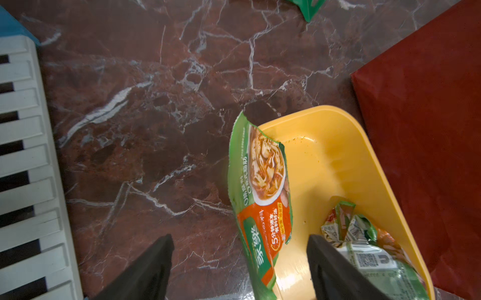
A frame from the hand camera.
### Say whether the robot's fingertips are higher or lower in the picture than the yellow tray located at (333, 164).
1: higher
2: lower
2

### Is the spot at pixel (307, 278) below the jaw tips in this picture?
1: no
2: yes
2

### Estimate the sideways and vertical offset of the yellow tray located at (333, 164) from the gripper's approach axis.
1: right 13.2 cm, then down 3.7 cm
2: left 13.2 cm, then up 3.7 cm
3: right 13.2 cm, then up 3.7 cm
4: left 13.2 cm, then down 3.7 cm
1

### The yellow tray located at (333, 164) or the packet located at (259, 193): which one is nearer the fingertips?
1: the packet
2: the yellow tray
1

